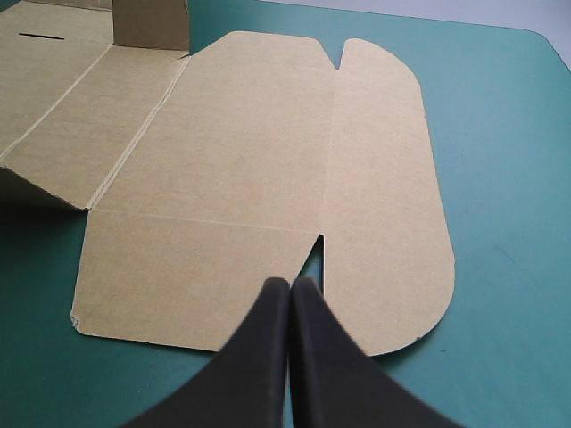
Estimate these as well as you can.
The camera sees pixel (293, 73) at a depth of 45.7 cm.
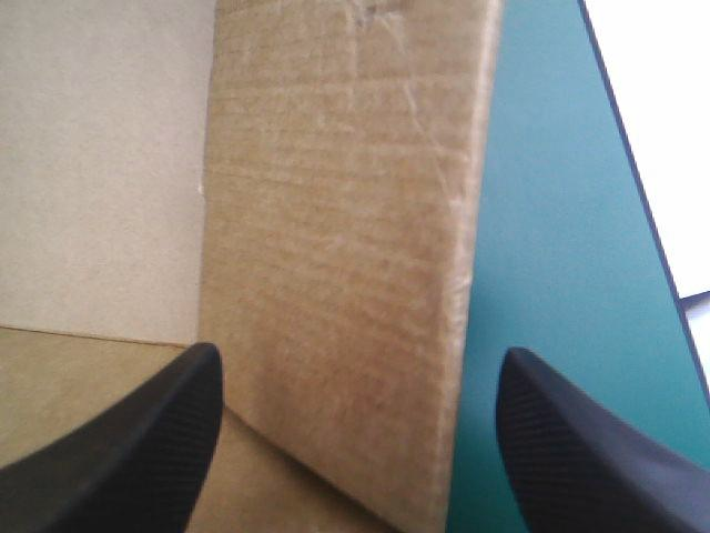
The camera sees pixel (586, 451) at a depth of 8.1 cm.
